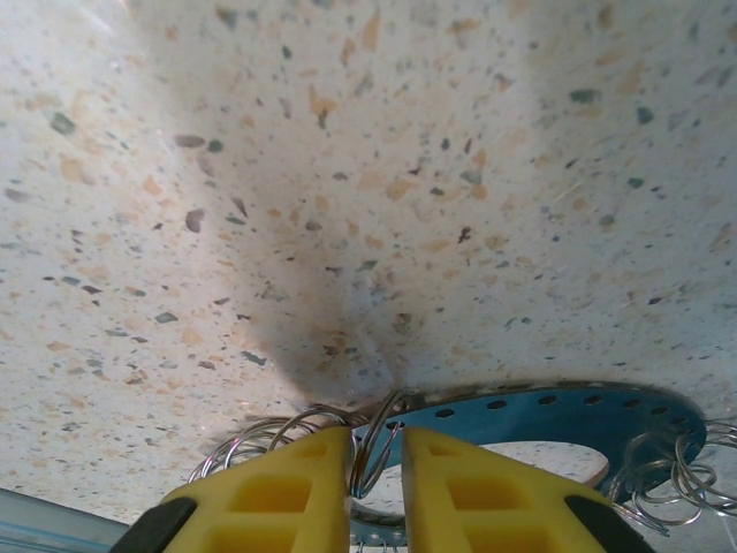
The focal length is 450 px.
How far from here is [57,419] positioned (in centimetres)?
9.6

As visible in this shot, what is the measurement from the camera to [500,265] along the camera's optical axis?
2.68 inches

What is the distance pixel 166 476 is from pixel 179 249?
0.094 m

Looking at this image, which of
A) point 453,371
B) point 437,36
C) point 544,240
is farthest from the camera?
point 453,371

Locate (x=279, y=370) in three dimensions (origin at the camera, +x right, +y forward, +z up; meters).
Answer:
(-0.017, 0.087, -0.017)

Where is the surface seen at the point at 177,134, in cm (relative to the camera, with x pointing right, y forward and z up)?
(-2.1, 4.8, 1.6)

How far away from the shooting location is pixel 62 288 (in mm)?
65

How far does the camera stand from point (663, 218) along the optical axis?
0.063m

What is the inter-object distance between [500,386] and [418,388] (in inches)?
0.72

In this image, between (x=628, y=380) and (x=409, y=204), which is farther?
(x=628, y=380)

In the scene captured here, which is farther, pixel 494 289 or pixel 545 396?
pixel 545 396

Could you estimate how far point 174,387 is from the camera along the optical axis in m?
0.089

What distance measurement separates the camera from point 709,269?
7.2 centimetres

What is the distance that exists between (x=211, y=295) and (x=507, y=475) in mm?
53

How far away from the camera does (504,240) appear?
0.210 feet

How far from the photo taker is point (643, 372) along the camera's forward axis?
0.323ft
